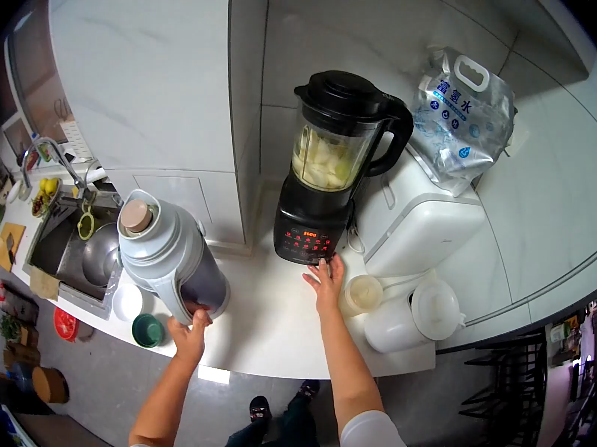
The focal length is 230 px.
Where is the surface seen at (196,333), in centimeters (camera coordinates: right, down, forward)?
(-16.5, 17.5, 31.3)

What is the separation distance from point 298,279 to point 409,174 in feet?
1.285

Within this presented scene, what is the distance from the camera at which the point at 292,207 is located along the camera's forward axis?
53.4cm

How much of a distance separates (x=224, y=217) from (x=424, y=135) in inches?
20.07

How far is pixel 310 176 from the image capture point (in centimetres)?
42.7

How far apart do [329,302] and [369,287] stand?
0.109m

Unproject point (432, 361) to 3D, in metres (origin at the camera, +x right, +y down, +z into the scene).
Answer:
(0.407, 0.413, 0.511)

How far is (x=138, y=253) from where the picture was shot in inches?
10.05

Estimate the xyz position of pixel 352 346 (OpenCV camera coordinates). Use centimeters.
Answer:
(11.0, 24.6, 40.5)

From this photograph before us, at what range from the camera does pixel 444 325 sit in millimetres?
349

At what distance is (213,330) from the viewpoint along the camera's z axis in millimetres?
516

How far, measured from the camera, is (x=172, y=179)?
58.9 cm

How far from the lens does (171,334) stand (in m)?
0.313

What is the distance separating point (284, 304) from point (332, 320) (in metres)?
0.151

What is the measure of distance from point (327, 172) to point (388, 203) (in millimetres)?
177

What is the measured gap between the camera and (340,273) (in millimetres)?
583

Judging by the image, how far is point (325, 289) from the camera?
533 mm
